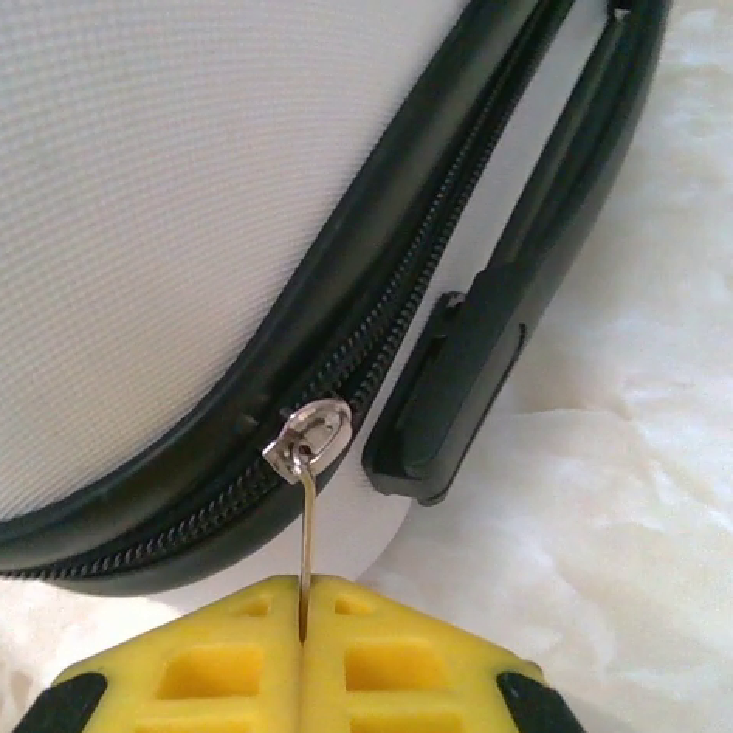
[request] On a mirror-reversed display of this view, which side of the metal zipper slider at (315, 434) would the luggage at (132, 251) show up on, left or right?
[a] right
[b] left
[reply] a
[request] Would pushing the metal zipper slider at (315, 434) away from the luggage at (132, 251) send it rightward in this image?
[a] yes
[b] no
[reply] a
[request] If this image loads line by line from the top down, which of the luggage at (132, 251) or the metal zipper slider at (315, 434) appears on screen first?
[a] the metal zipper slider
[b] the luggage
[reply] b
